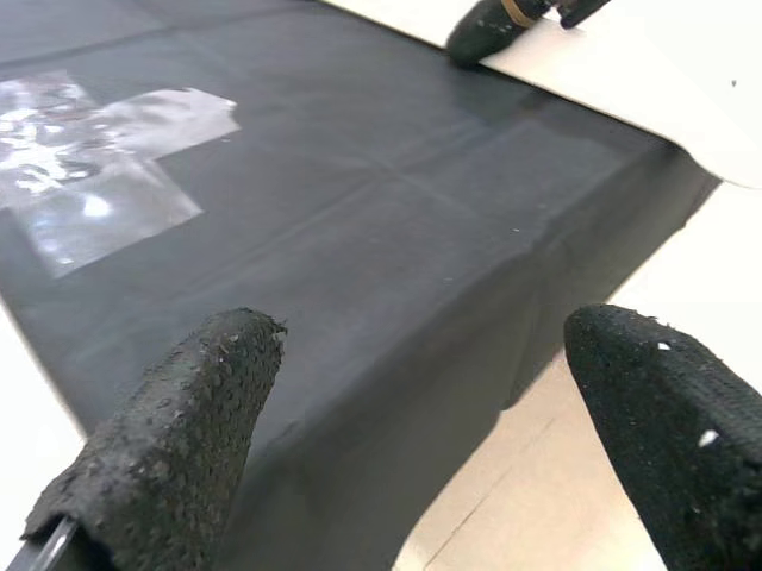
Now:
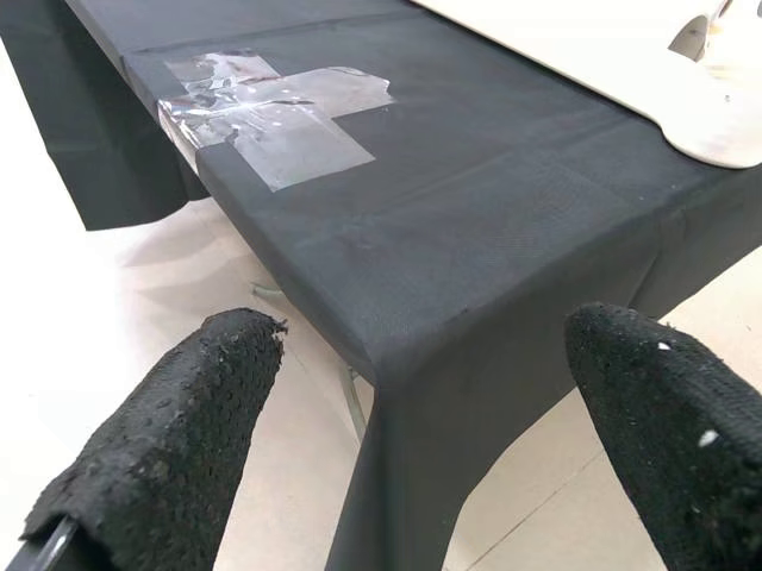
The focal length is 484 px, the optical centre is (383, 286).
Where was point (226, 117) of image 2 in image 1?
[13, 171]
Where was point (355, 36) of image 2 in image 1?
[202, 43]
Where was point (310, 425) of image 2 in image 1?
hidden
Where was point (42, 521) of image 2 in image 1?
on the gripper
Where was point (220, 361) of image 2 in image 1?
on the gripper
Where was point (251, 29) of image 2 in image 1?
[72, 42]
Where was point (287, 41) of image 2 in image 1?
[116, 56]
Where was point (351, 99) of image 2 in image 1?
[185, 129]
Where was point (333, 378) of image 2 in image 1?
hidden
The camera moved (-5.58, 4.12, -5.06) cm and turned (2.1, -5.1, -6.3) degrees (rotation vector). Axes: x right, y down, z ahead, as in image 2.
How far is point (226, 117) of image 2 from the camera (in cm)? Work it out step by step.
Same point in image 1: (13, 171)
Lens distortion: small
With the camera's turn undone = (13, 171) rotated by (-2.1, 5.1, 6.3) degrees = (92, 161)
Shift in x = 92 - 226 = -134 px
Pixels from centre = 92 - 383 = -291 px
Depth = (focal length · move right - pixels from centre · move ahead) / shift = (484 · (-5.58) - (-291) · (-5.06)) / (-134) = (-2700.72 - 1472.46) / (-134) = -4173.18 / (-134) = 31.1 cm
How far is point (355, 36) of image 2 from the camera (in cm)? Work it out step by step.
Same point in image 1: (202, 43)
Lens distortion: small
With the camera's turn undone = (202, 43) rotated by (-2.1, 5.1, 6.3) degrees = (278, 56)
Shift in x = 278 - 355 = -77 px
Pixels from centre = 278 - 383 = -105 px
Depth = (focal length · move right - pixels from centre · move ahead) / shift = (484 · (-5.58) - (-105) · (-5.06)) / (-77) = (-2700.72 - 531.3) / (-77) = -3232.02 / (-77) = 42.0 cm
